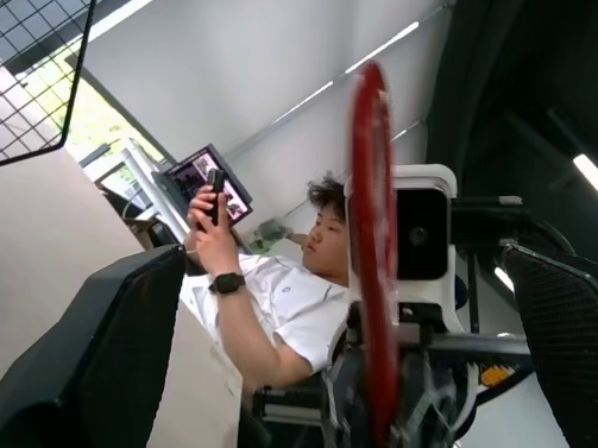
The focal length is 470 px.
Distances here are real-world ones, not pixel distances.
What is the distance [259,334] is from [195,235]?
22.5cm

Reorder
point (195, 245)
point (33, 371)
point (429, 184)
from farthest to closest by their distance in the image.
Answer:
point (195, 245) → point (429, 184) → point (33, 371)

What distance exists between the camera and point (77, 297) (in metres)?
0.072

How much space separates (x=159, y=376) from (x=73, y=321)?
24mm

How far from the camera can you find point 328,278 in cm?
102.5

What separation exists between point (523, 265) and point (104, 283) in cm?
7.8

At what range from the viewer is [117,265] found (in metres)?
0.085

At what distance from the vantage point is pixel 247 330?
87.6 centimetres

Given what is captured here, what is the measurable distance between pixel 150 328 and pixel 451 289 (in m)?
0.149

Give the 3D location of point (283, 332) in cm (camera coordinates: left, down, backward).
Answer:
(2.9, 21.5, -93.5)

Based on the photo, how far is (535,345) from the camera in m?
0.089

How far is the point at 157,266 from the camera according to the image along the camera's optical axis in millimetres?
87

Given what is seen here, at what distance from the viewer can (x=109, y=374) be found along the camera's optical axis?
0.218 feet

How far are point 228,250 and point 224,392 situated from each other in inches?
15.54

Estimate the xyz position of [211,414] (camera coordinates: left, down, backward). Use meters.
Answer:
(0.082, 0.178, -0.438)

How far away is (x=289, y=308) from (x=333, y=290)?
0.098 metres

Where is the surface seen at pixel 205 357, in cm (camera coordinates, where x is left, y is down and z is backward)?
(11.7, 16.8, -59.1)

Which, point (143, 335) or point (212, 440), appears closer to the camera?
point (143, 335)

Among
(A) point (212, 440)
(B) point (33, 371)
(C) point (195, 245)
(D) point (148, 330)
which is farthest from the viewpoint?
(C) point (195, 245)

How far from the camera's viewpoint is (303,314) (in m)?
0.949

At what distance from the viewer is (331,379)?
0.347 feet

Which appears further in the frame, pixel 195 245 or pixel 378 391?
pixel 195 245

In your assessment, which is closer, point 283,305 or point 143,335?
point 143,335
